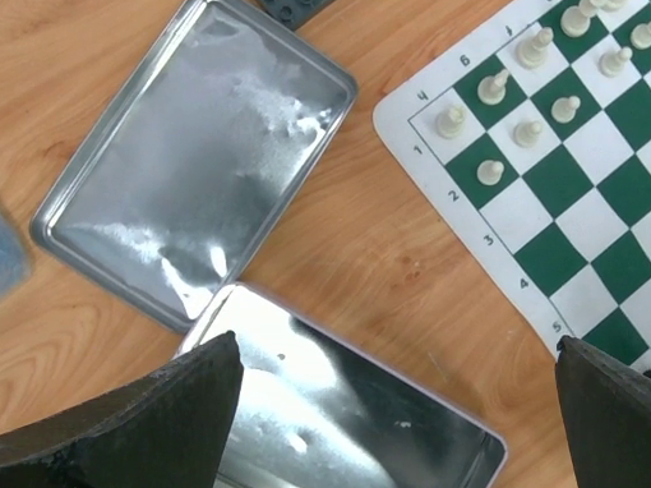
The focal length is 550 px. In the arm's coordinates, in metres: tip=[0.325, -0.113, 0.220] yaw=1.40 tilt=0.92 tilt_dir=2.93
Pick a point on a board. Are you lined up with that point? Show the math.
Board: pixel (635, 222)
Going straight down, the gripper lands at: (376, 319)
Error right in the picture ≈ 0.174 m
Error up in the picture ≈ 0.068 m
Picture right, in the arm's axes = (cos(yaw), sin(yaw)) = (cos(1.40), sin(1.40)) = (0.170, 0.985)
Picture up, in the arm's axes = (-sin(yaw), cos(yaw)) = (-0.985, 0.170)
Move = error right × picture right + error up × picture up = 0.174 × (0.170, 0.985) + 0.068 × (-0.985, 0.170) = (-0.037, 0.183) m
New position = tip + move = (0.325, -0.113) + (-0.037, 0.183) = (0.288, 0.070) m
Distance to move = √((-0.037)² + 0.183²) = 0.187 m
Lined up (within 0.02 m)? 0.187 ≥ 0.02, so no
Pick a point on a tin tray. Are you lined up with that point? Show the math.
Tin tray: pixel (203, 146)
Going straight down, the gripper lands at: (376, 319)
Error right in the picture ≈ -0.111 m
Error up in the picture ≈ 0.107 m
Picture right, in the arm's axes = (cos(yaw), sin(yaw)) = (cos(1.40), sin(1.40)) = (0.170, 0.985)
Picture up, in the arm's axes = (-sin(yaw), cos(yaw)) = (-0.985, 0.170)
Move = error right × picture right + error up × picture up = -0.111 × (0.170, 0.985) + 0.107 × (-0.985, 0.170) = (-0.124, -0.091) m
New position = tip + move = (0.325, -0.113) + (-0.124, -0.091) = (0.201, -0.204) m
Distance to move = √((-0.124)² + (-0.091)²) = 0.154 m
Lined up (within 0.02 m)? 0.154 ≥ 0.02, so no
